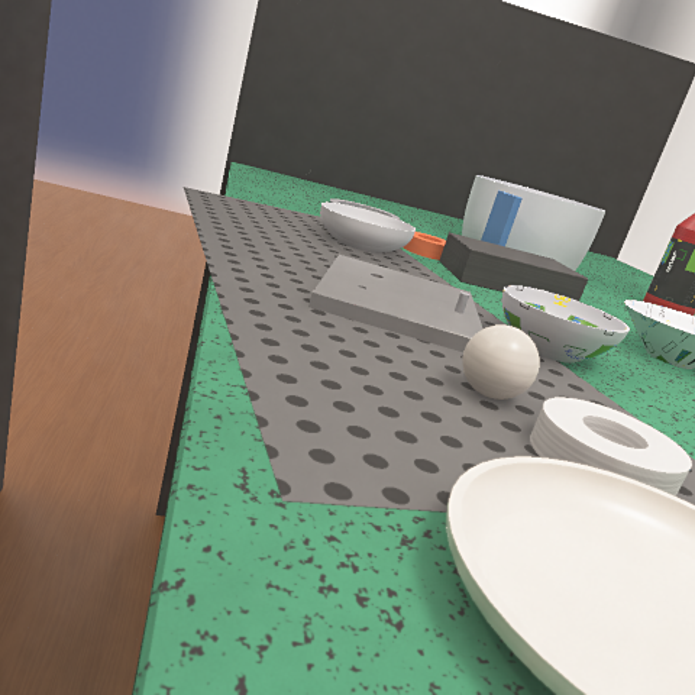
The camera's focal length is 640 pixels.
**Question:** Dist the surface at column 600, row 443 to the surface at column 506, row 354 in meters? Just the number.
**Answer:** 0.072

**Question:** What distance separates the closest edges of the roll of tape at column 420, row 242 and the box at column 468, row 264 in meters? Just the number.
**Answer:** 0.008

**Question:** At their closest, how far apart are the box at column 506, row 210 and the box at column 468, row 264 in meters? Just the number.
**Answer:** 0.061

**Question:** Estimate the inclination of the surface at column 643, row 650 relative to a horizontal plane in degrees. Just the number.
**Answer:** 0

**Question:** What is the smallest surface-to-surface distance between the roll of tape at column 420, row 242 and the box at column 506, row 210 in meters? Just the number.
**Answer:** 0.069

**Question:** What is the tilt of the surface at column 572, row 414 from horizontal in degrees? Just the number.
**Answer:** 0

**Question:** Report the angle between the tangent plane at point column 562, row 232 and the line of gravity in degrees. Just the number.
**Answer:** 3

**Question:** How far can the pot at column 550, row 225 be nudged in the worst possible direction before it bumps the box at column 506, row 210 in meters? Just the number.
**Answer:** 0.036

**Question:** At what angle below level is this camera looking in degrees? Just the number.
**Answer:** 19

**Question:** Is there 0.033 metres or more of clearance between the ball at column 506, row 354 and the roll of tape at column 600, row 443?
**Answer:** nope

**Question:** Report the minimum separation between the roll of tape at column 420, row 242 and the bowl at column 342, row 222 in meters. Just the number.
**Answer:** 0.028

